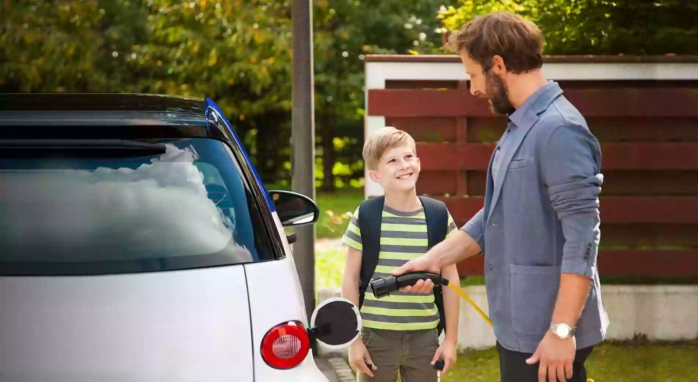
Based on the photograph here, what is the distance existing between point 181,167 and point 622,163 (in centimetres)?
462

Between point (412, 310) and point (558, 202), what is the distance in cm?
123

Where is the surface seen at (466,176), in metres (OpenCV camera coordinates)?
(0.85, -0.11, 6.68)

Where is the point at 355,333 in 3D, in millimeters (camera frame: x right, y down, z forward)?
(20, 461, 2969)

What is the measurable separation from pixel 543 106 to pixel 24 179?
1.56 m

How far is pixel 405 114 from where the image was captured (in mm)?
6555

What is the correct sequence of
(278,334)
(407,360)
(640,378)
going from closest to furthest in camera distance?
(278,334) → (407,360) → (640,378)

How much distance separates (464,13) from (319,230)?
8.56 m

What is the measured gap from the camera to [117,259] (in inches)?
102

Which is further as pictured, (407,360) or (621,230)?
(621,230)

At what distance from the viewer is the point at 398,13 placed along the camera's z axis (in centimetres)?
2855

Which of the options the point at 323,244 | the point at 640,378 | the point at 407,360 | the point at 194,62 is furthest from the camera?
the point at 194,62

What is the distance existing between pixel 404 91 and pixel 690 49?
274 centimetres

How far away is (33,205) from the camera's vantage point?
2.65 metres

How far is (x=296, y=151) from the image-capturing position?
6.51 meters

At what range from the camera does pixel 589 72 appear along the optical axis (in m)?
6.64

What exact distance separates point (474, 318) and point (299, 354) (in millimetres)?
4138

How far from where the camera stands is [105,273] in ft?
8.34

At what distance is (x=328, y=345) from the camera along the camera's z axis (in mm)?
3004

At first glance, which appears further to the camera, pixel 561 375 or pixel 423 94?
pixel 423 94

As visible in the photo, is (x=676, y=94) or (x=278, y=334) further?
(x=676, y=94)

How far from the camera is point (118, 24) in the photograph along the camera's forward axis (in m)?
29.1

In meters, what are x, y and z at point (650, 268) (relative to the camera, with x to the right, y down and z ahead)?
(2.22, 0.57, 6.76)
